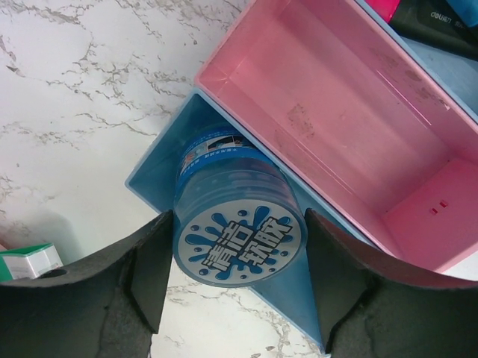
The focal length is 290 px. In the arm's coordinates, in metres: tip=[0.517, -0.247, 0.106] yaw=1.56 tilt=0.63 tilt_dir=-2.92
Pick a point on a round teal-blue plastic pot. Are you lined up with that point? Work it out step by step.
Round teal-blue plastic pot: pixel (231, 186)
Where the gripper would land if lowered vertically: (239, 216)
Offset right in the picture ≈ 0.002 m
Offset up in the picture ≈ 0.024 m
Picture right, in the arm's axes = (cos(yaw), sin(yaw)) = (cos(1.56), sin(1.56)) = (0.011, 1.000)
Picture up, in the arm's axes = (-sin(yaw), cos(yaw)) = (-1.000, 0.011)
Move = offset right × picture right + offset up × picture up = 0.002 × (0.011, 1.000) + 0.024 × (-1.000, 0.011) = (-0.024, 0.002) m
Target = tip + move = (0.517, -0.247) + (-0.024, 0.002) = (0.493, -0.245) m
Distance to move = √((-0.024)² + 0.002²) = 0.024 m
Lined up (within 0.02 m)? 0.024 ≥ 0.02, so no
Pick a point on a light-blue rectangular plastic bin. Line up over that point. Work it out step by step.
Light-blue rectangular plastic bin: pixel (160, 171)
Where the gripper would land if lowered vertically: (239, 216)
Offset right in the picture ≈ -0.055 m
Offset up in the picture ≈ 0.014 m
Picture right, in the arm's axes = (cos(yaw), sin(yaw)) = (cos(1.56), sin(1.56)) = (0.011, 1.000)
Picture up, in the arm's axes = (-sin(yaw), cos(yaw)) = (-1.000, 0.011)
Move = offset right × picture right + offset up × picture up = -0.055 × (0.011, 1.000) + 0.014 × (-1.000, 0.011) = (-0.015, -0.055) m
Target = tip + move = (0.517, -0.247) + (-0.015, -0.055) = (0.502, -0.302) m
Distance to move = √((-0.015)² + (-0.055)²) = 0.057 m
Lined up before the move (within 0.02 m)? 0.057 ≥ 0.02, so no
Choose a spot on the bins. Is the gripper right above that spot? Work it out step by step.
Bins: pixel (336, 112)
Where the gripper would land if lowered vertically: (239, 216)
Offset right in the picture ≈ 0.054 m
Offset up in the picture ≈ 0.049 m
Picture right, in the arm's axes = (cos(yaw), sin(yaw)) = (cos(1.56), sin(1.56)) = (0.011, 1.000)
Picture up, in the arm's axes = (-sin(yaw), cos(yaw)) = (-1.000, 0.011)
Move = offset right × picture right + offset up × picture up = 0.054 × (0.011, 1.000) + 0.049 × (-1.000, 0.011) = (-0.048, 0.055) m
Target = tip + move = (0.517, -0.247) + (-0.048, 0.055) = (0.469, -0.192) m
Distance to move = √((-0.048)² + 0.055²) = 0.073 m
Lined up (within 0.02 m)? 0.073 ≥ 0.02, so no
